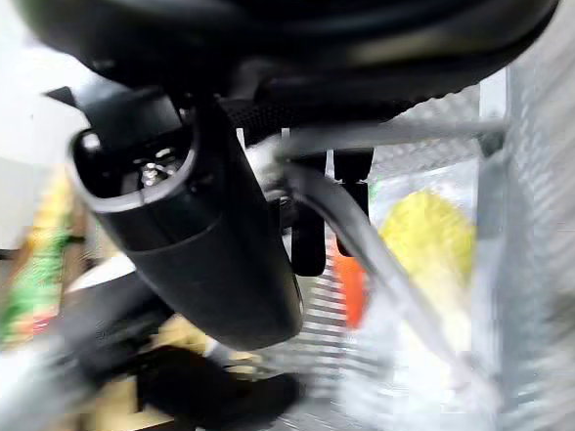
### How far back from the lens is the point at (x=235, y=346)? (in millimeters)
around 91 mm

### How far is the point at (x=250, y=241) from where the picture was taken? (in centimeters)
around 6.5 cm

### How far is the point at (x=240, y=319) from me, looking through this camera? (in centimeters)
around 7.9 cm

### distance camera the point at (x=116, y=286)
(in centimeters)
around 14.7 cm

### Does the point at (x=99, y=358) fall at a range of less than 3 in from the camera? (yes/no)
no

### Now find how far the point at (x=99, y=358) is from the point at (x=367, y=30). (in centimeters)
around 17.3 cm

